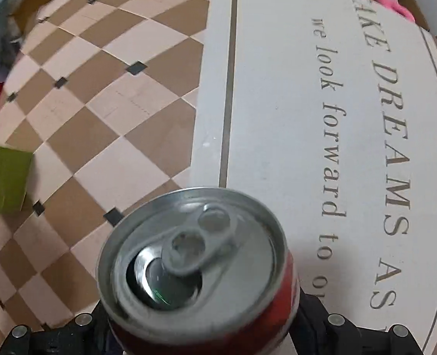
Compute the depth of the red drink can near x=196, y=280 in camera coordinates. Report lengths in centimeters.
=> approx. 6 cm
Pixel x=194, y=310 to pixel x=167, y=293, how far? Report lengths in centimeters.
=> approx. 1 cm
Which is further into the scene, pixel x=50, y=167 or pixel x=167, y=293?
=> pixel x=50, y=167
The red drink can near x=196, y=280 is how far from pixel x=50, y=167? Report lengths in centimeters.
=> approx. 17 cm
